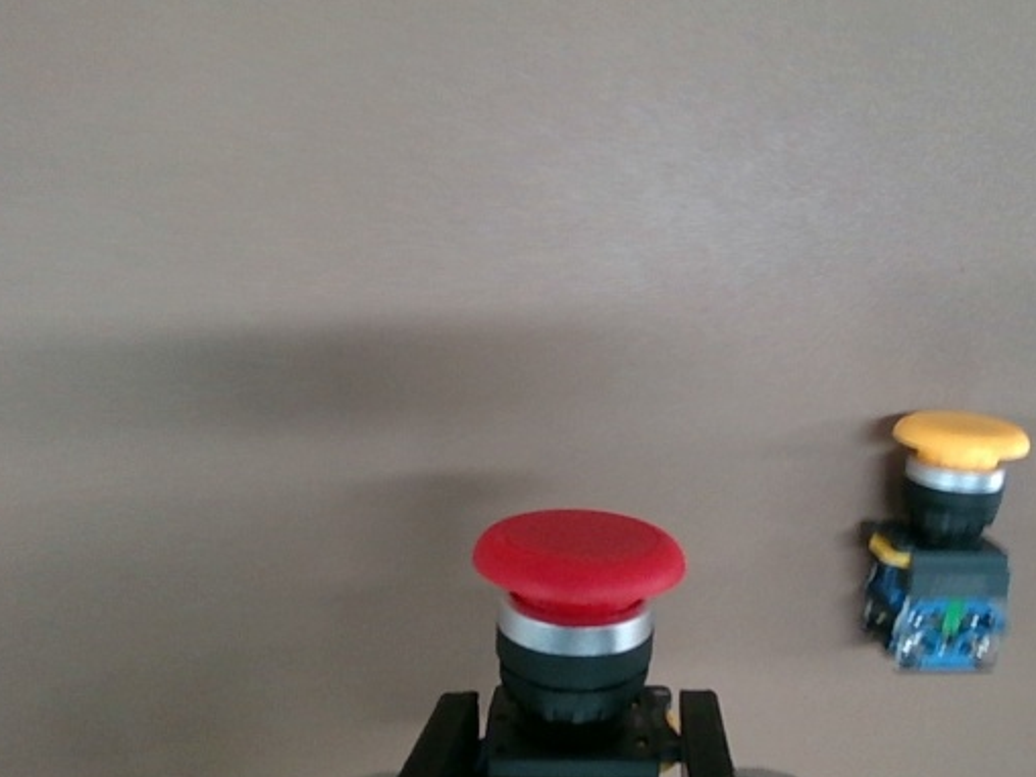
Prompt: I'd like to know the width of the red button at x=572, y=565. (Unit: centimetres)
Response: 3.9

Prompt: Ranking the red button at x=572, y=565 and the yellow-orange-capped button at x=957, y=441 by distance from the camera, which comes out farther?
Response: yellow-orange-capped button

